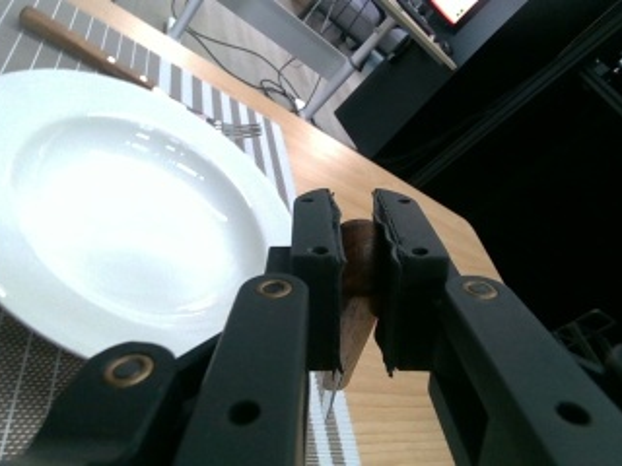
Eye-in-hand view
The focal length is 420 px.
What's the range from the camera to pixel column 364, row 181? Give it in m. 0.588 m
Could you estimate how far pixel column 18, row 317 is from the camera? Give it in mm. 161 mm
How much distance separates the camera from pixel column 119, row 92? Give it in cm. 28.7 cm
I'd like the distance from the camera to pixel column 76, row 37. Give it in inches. 13.0 in
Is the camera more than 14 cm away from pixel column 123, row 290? yes
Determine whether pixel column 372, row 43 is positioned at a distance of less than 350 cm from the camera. yes
